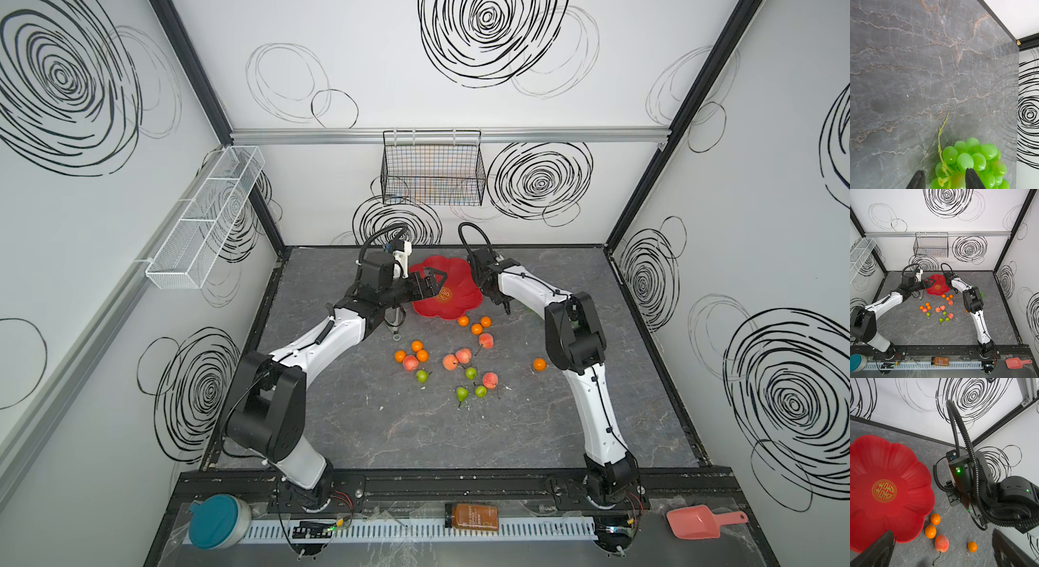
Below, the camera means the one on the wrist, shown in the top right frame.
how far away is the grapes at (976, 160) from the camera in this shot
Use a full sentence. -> The camera is separated from the grapes at (976, 160) by 14.2 cm.
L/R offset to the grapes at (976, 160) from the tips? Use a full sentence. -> The lateral offset of the grapes at (976, 160) from the gripper fingertips is 3.6 cm to the right.
